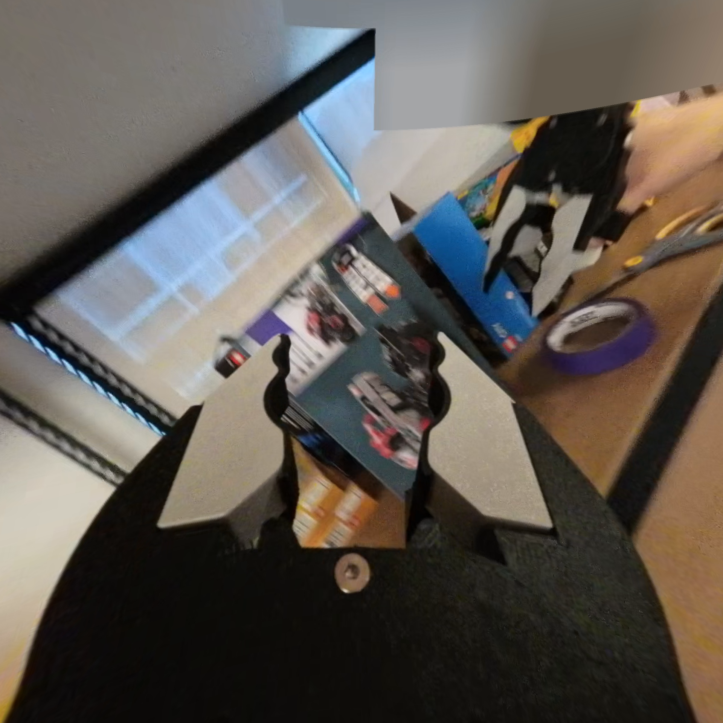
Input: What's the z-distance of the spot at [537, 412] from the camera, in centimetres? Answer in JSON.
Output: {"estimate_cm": 32.4}
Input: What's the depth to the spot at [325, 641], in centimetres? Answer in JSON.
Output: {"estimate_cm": 4.3}
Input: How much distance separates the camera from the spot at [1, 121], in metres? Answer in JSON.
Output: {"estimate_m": 0.335}
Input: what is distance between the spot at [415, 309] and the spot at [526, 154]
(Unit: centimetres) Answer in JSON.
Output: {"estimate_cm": 18.0}
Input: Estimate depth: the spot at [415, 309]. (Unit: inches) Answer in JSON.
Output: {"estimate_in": 9.5}
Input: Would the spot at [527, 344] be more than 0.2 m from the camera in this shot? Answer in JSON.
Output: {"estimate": true}
